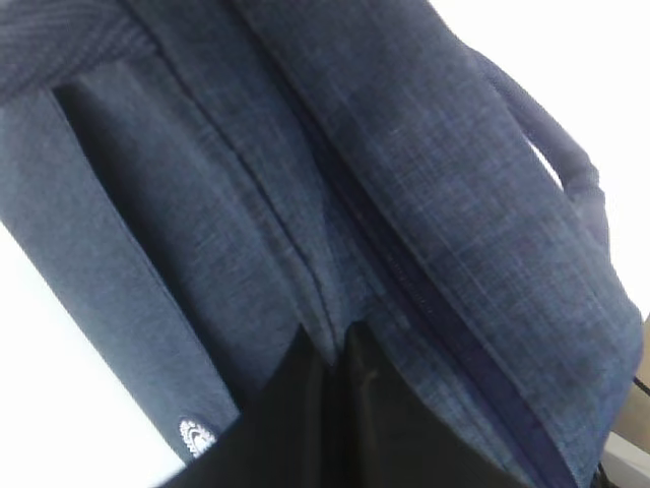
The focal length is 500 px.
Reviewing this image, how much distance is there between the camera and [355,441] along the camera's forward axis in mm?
75

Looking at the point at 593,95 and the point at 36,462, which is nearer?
the point at 36,462

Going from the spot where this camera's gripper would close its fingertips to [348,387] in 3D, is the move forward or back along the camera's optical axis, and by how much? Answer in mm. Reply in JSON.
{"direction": "back", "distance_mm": 31}

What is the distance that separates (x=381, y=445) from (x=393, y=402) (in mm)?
13

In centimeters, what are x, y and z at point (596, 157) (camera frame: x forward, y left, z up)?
(35.2, -18.9, 4.9)

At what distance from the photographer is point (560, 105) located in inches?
13.83

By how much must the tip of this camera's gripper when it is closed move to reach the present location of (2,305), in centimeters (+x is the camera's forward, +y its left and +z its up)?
(14.0, 16.9, -0.5)

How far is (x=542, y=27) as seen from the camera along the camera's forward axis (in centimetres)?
35.7

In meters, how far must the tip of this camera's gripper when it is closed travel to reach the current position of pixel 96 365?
0.194

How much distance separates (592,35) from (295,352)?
37.1cm

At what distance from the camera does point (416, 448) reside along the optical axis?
0.227 ft

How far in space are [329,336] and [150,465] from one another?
211 mm

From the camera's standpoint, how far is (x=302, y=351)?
0.100 m

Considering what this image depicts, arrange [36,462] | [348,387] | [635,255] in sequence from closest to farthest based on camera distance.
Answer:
[348,387] < [36,462] < [635,255]

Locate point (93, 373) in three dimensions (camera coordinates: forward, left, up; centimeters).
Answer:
(26.5, 12.1, -7.7)

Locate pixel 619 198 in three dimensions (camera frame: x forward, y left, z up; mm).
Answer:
(352, -205, 20)

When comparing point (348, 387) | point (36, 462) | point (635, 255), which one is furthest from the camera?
point (635, 255)

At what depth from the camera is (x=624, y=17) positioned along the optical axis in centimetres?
37.6

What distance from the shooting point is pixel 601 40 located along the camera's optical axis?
368 mm

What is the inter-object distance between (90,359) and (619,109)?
38.1 cm

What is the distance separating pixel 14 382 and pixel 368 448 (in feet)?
0.832

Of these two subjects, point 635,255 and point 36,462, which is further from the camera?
point 635,255

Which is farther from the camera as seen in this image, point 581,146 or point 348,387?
point 581,146

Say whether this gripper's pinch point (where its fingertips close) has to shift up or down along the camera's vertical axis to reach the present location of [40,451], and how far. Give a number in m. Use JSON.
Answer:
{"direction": "down", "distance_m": 0.078}

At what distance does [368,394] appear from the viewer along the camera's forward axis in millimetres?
83

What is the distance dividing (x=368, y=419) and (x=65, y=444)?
0.794ft

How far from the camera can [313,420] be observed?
78 mm
